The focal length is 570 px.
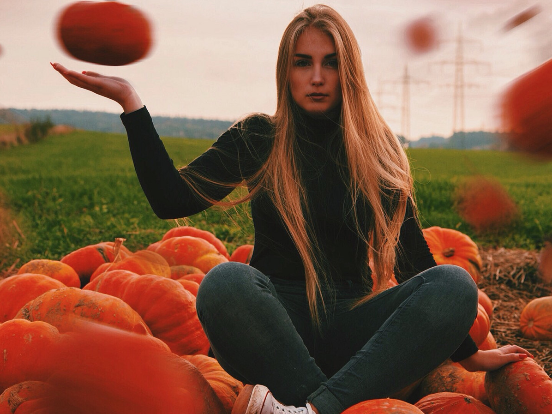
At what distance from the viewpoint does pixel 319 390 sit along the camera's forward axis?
152 centimetres

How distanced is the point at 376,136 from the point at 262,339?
0.88 meters

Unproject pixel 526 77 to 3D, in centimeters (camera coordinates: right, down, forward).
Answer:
(18, -9, 39)

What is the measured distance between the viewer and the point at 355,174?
2000 mm

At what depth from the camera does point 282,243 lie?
2.01 m

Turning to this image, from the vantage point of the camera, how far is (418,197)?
624cm

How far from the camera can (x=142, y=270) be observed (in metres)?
2.45

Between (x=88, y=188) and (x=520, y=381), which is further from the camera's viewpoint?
(x=88, y=188)

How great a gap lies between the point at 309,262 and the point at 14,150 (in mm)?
1492

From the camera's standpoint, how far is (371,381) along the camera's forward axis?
1540mm

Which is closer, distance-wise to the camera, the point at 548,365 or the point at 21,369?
the point at 21,369

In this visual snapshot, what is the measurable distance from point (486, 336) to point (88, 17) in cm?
201

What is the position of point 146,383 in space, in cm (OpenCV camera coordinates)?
(-12, 17, 56)

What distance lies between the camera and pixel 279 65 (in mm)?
2068

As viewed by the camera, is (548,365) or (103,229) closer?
(548,365)

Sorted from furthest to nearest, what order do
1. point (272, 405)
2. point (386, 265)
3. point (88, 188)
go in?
point (88, 188) > point (386, 265) > point (272, 405)

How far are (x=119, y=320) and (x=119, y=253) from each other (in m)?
0.81

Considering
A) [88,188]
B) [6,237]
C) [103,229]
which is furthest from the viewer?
[88,188]

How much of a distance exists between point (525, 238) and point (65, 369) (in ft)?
16.5

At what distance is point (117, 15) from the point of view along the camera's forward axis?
0.45 meters

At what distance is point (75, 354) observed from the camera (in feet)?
1.87

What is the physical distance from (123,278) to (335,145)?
0.95 m

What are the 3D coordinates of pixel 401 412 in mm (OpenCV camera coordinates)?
(267, 436, 1208)
